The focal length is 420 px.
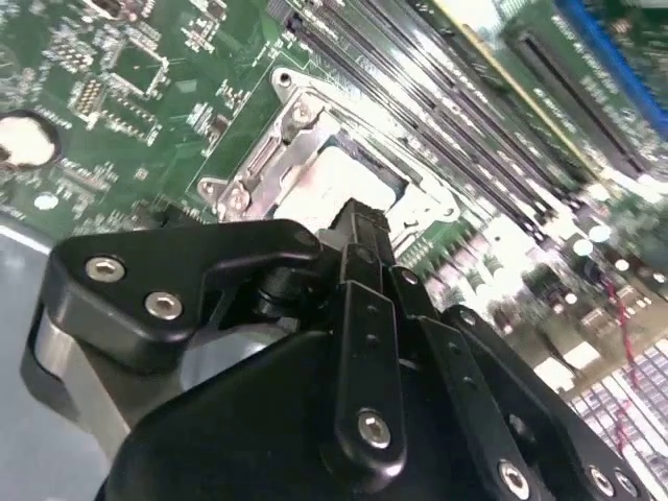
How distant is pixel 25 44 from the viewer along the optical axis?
0.485 feet

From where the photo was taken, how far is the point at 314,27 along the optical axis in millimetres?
150

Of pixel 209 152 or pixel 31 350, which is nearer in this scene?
pixel 31 350

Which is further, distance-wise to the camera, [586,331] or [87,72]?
[586,331]

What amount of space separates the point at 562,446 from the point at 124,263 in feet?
0.312

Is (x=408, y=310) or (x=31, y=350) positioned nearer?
(x=31, y=350)

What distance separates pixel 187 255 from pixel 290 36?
105mm

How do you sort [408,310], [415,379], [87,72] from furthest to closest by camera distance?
1. [87,72]
2. [408,310]
3. [415,379]

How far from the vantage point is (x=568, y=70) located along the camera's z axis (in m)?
0.164

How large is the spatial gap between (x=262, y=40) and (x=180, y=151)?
0.056 m

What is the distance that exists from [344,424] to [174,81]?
146 mm

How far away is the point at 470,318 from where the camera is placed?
12.1 cm

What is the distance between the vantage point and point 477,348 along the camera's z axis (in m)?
0.111

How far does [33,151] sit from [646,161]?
10.15 inches

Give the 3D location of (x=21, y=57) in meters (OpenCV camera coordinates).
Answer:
(-0.114, -0.070, 0.150)

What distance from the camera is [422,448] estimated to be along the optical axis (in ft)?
0.240

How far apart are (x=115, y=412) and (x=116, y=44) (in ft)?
0.458

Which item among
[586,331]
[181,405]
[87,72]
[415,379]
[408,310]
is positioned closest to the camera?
[181,405]

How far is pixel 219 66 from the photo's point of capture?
0.514 ft

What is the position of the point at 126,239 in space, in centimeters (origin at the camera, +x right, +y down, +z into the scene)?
(-4.1, -0.2, 8.2)

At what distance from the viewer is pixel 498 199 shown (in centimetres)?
19.4

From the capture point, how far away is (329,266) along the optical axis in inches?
4.72

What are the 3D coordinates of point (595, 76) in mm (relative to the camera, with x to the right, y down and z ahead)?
(109, -71, 169)
